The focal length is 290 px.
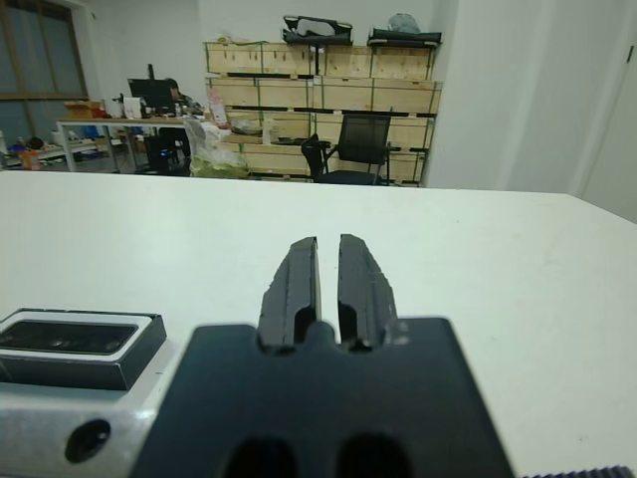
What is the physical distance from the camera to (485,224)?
1.536ft

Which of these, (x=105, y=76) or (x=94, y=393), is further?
(x=105, y=76)

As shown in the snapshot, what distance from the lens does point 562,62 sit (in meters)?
2.086

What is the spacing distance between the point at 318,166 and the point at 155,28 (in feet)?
14.706

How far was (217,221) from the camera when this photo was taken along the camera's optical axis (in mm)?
445

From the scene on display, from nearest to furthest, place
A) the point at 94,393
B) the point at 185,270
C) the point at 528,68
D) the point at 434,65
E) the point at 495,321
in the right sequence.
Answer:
1. the point at 94,393
2. the point at 495,321
3. the point at 185,270
4. the point at 528,68
5. the point at 434,65

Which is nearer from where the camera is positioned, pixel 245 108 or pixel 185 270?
pixel 185 270

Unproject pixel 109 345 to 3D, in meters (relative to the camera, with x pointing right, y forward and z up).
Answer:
(-0.133, 0.179, -0.054)

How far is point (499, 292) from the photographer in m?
0.293

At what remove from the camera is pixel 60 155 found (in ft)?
14.855

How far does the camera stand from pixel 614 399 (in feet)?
0.595

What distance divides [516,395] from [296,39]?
3050 mm

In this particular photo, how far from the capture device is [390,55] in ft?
8.728

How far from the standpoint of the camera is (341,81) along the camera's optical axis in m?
2.485

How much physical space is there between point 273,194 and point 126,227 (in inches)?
10.35

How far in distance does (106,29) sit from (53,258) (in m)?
6.630

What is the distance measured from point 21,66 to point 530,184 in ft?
22.644

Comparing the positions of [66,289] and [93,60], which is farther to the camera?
[93,60]

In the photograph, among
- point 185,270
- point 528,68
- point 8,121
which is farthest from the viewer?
point 8,121

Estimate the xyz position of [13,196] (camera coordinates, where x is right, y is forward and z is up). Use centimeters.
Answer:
(-58.5, 52.9, 11.0)

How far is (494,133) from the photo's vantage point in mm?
2376

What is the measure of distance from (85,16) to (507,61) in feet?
20.937

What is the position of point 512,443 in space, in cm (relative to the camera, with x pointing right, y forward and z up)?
(9.8, 15.7, -10.1)
